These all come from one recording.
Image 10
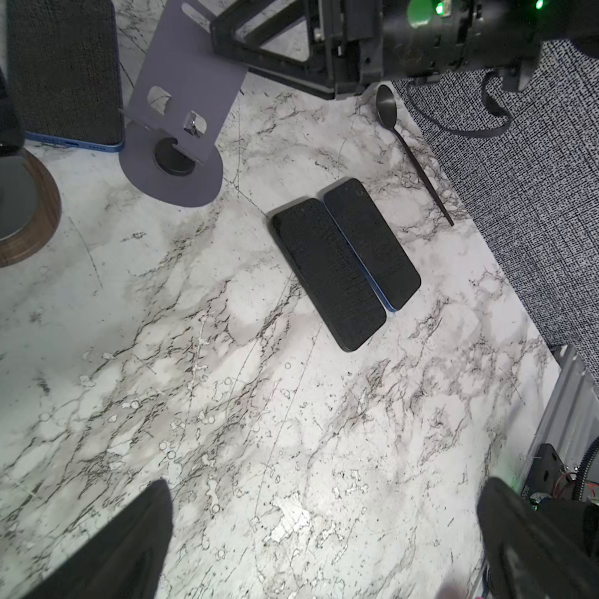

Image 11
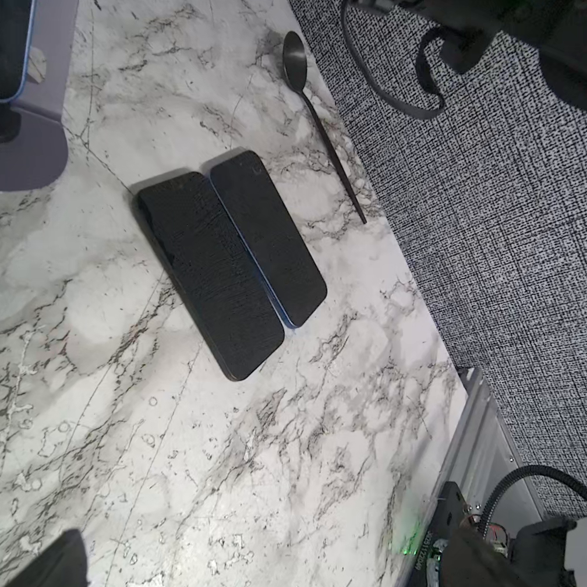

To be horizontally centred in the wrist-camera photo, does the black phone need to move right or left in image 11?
Right.
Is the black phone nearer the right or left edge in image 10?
Right.
